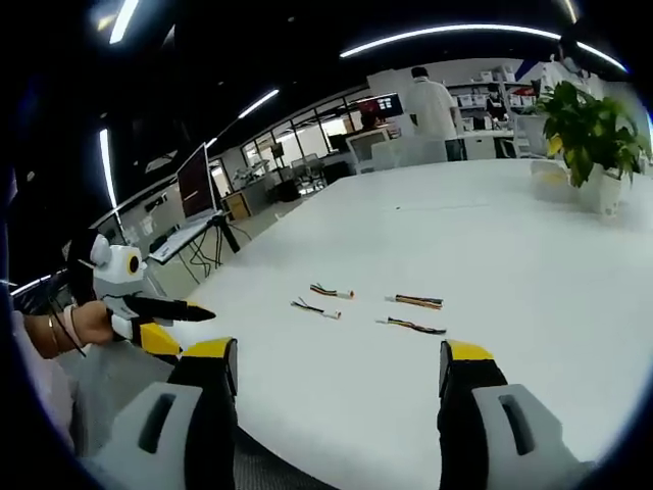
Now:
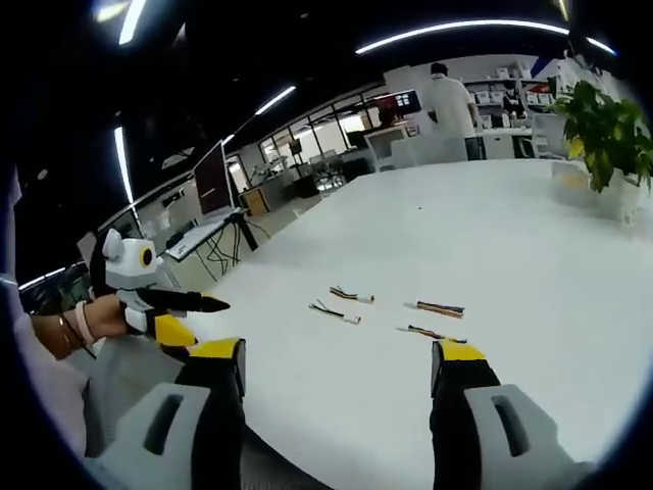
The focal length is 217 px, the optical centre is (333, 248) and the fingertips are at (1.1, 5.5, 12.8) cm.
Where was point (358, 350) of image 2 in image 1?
[339, 344]
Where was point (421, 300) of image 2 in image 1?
[400, 294]
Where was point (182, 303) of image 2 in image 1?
[167, 312]
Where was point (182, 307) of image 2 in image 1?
[167, 316]
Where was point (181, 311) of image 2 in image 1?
[166, 320]
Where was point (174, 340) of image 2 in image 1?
[160, 348]
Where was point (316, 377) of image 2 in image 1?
[300, 372]
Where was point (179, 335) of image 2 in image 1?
[164, 343]
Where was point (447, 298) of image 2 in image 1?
[426, 291]
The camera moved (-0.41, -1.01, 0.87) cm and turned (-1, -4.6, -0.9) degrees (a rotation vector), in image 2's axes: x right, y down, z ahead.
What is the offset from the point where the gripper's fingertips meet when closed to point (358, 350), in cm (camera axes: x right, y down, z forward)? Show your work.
Match in image 1: (339, 344)
Lens distortion: too large to triangulate
Estimated depth ≈ 25.3 cm
Right of the camera ≈ 3.2 cm
Down from the camera ≈ 13.0 cm
Offset = (right, down, depth) − fingertips = (3.2, 13.0, 25.3) − (1.1, 5.5, 12.8) = (2.1, 7.5, 12.5) cm
Between the fingers? no
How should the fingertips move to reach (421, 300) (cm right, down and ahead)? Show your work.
Match in image 1: (400, 294)
Lens distortion: small
With the camera's turn undone = (400, 294) rotated by (1, 4.6, 0.9) degrees = (419, 293)
Shift in y = 293 − 300 = -7 px, too small to triangulate
Estimated depth ≈ 28.7 cm
Right of the camera ≈ 12.6 cm
Down from the camera ≈ 7.5 cm
Offset = (right, down, depth) − fingertips = (12.6, 7.5, 28.7) − (1.1, 5.5, 12.8) = (11.5, 2.0, 15.9) cm
Between the fingers? no
